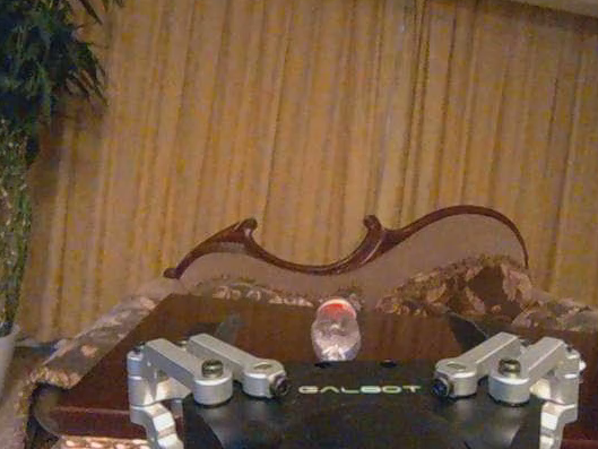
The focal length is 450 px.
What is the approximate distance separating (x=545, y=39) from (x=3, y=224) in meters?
3.04

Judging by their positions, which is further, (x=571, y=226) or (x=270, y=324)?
(x=571, y=226)

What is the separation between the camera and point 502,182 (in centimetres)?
266.1

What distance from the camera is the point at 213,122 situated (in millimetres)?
2483

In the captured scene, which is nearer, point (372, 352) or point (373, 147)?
point (372, 352)

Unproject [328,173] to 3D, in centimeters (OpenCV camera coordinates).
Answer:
(17.0, -29.3, 256.0)

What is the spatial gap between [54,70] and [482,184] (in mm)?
2278

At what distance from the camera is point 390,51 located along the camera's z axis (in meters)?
2.54

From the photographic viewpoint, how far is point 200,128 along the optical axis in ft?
8.14

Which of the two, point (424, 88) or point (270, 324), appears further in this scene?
point (424, 88)

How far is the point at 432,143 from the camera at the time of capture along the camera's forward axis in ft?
8.52

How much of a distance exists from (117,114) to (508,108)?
226.7 centimetres

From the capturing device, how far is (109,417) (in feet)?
1.33

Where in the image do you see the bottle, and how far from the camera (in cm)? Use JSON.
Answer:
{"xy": [336, 327], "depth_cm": 58.6}

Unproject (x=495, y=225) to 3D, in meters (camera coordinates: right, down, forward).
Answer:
(0.945, 0.006, 2.090)

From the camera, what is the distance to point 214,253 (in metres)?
1.99

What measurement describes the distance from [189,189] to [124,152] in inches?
15.46

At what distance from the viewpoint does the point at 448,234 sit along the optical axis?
6.719ft
